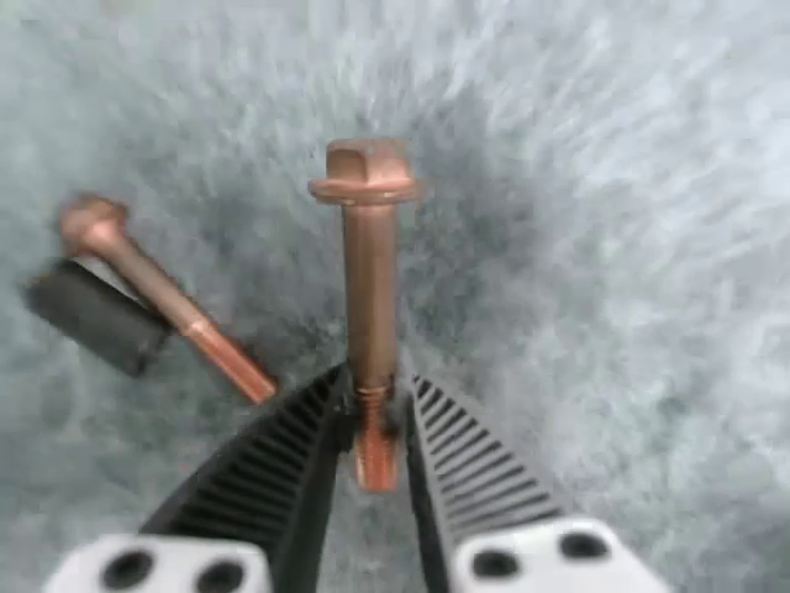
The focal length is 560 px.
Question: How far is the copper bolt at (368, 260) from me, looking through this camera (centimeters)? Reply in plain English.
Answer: The copper bolt at (368, 260) lies at roughly 10.6 cm from the camera.

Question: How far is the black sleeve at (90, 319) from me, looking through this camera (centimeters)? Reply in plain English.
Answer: The black sleeve at (90, 319) lies at roughly 16.1 cm from the camera.

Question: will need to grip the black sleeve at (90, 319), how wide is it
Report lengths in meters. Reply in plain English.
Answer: Edge to edge, the black sleeve at (90, 319) spans 0.019 m.

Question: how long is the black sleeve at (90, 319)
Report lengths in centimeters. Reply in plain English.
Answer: From one end to the other, the black sleeve at (90, 319) is roughly 4.0 cm.

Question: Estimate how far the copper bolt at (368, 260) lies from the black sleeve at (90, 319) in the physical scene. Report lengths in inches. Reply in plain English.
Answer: The real-world distance between the black sleeve at (90, 319) and the copper bolt at (368, 260) is approximately 4.0 in.

